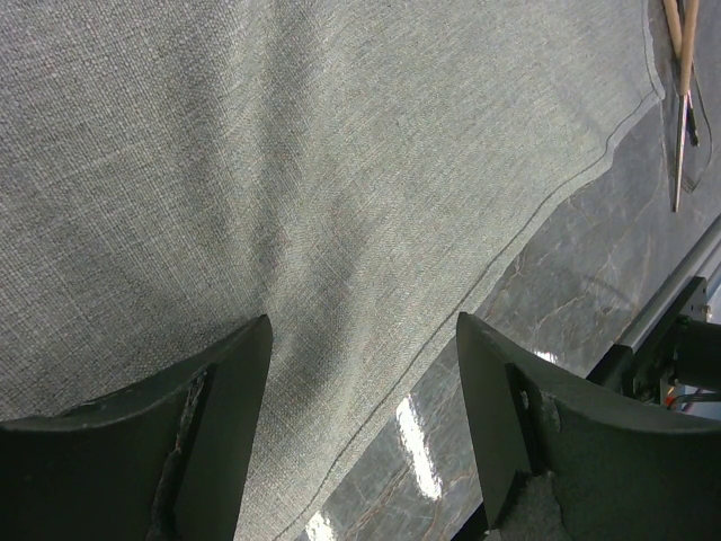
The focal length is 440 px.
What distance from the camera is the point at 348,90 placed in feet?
0.547

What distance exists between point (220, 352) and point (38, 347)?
49 mm

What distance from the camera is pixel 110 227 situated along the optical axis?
0.397 ft

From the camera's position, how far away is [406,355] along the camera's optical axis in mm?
201

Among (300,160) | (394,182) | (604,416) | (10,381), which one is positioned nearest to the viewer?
(604,416)

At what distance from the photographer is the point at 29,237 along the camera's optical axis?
11.0 cm

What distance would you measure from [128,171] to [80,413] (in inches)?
2.92

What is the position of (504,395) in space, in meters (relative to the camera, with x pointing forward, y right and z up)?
(0.099, 0.031, -0.028)

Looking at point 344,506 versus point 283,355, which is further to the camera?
point 344,506

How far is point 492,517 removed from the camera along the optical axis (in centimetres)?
11.0

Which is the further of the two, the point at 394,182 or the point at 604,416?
the point at 394,182

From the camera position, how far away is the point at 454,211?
212 mm

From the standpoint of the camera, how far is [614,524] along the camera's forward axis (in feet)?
0.199

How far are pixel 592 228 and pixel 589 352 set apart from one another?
92mm

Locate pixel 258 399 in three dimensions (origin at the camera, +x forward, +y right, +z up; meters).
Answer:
(0.135, -0.033, -0.039)

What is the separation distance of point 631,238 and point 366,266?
10.86 inches

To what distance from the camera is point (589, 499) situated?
2.47 inches
